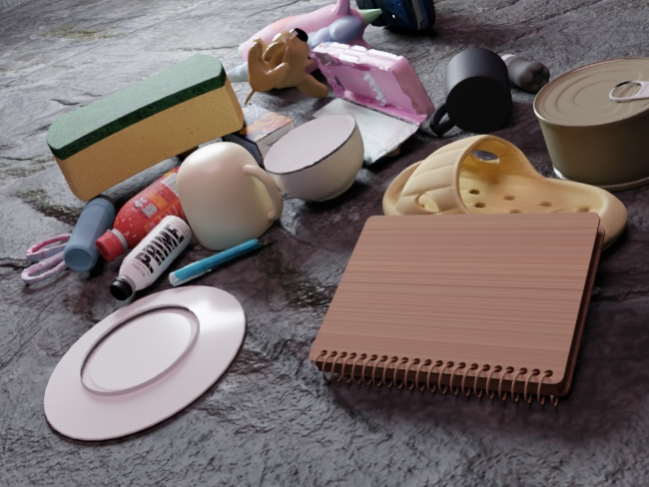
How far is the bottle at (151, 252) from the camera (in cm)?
100.4
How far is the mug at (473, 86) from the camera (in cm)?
103.7
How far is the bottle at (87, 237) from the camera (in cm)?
110.6
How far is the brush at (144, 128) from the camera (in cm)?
121.8
